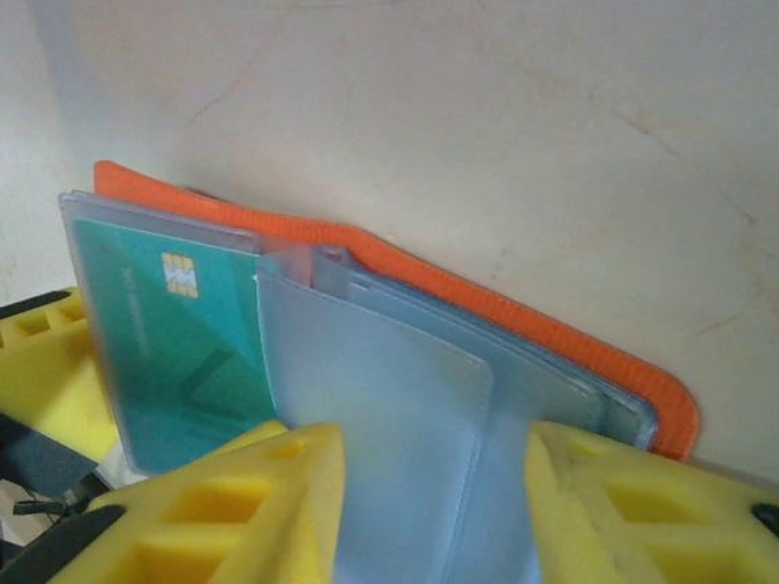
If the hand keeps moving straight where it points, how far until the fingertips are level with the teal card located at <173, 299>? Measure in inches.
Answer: The teal card located at <173, 299> is 1.6 in ahead.
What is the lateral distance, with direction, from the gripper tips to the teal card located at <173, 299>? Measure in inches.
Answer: 2.5 in to the left, more or less.
